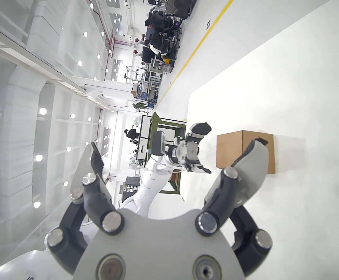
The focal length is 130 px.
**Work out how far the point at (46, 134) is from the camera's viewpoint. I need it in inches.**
151.4 inches

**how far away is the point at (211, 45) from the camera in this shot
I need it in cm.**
168.0 centimeters

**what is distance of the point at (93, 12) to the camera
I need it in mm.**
4834 millimeters

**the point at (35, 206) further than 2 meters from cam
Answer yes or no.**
Yes

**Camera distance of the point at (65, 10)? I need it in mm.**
3709 millimeters

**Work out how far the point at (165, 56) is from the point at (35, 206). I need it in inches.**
226.1 inches

